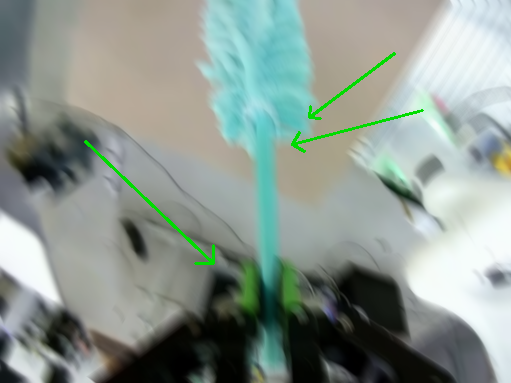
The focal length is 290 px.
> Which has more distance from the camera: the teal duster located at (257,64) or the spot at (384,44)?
The spot at (384,44)
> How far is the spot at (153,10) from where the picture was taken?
Around 39.6 centimeters
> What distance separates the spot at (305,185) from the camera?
Around 57.8 centimeters
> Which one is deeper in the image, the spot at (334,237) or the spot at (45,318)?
The spot at (45,318)
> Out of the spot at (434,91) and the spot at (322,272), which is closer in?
The spot at (434,91)
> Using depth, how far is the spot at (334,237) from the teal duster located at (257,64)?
Around 175.1 centimeters
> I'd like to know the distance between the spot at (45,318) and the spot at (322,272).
Around 444.6 centimeters
